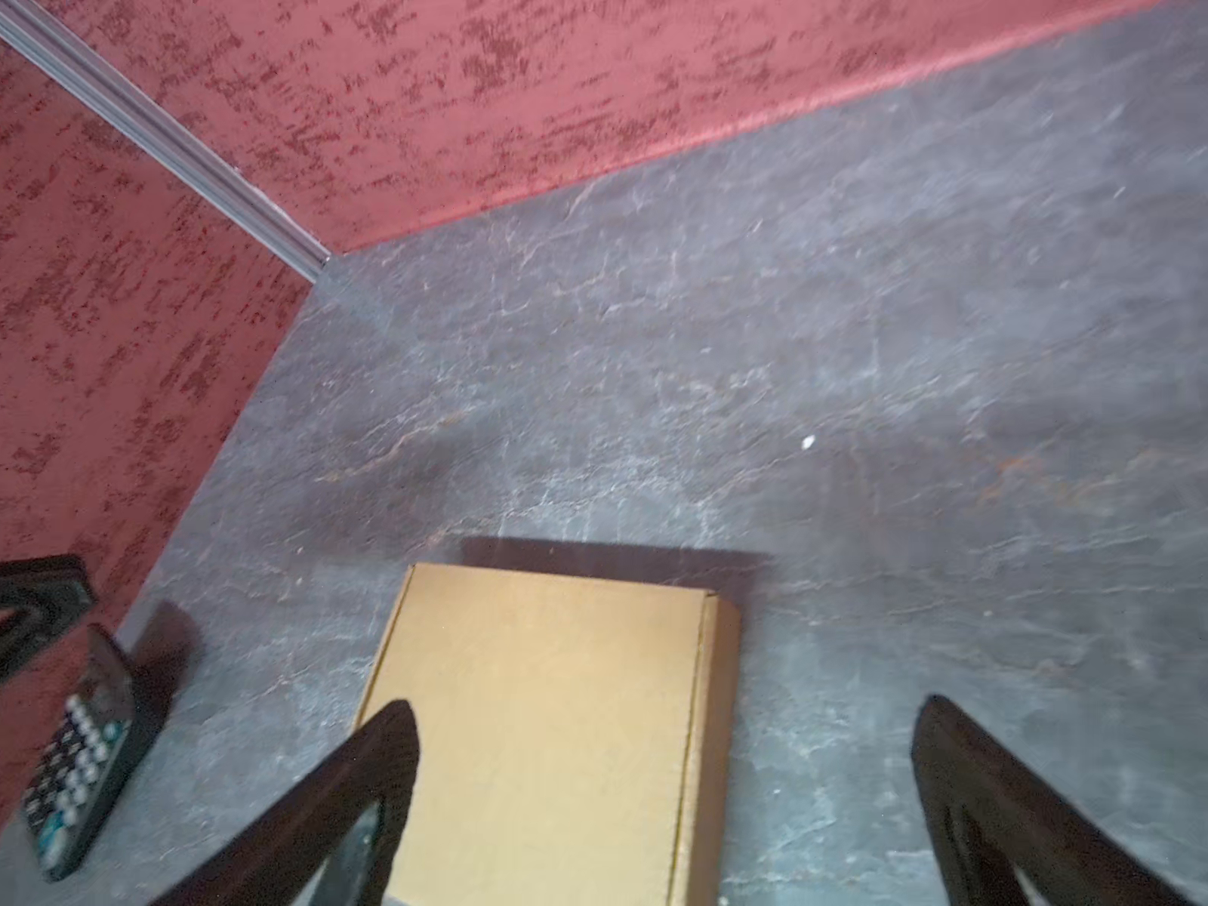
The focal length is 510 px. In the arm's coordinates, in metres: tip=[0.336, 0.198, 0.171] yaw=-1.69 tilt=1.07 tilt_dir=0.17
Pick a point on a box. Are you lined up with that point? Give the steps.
Box: pixel (568, 684)
Going straight down, the gripper lands at: (826, 747)
Error right in the image ≈ -0.105 m
Error up in the image ≈ 0.025 m
Image right, in the arm's axes = (cos(yaw), sin(yaw)) = (cos(-1.69), sin(-1.69)) = (-0.119, -0.993)
Image up, in the arm's axes = (-sin(yaw), cos(yaw)) = (0.993, -0.119)
Move = error right * image right + error up * image up = -0.105 * (-0.119, -0.993) + 0.025 * (0.993, -0.119) = (0.037, 0.101) m
Target = tip + move = (0.336, 0.198) + (0.037, 0.101) = (0.373, 0.299) m
Distance to move = sqrt(0.037^2 + 0.101^2) = 0.108 m
Lined up (within 0.02 m)? 0.108 >= 0.02, so no
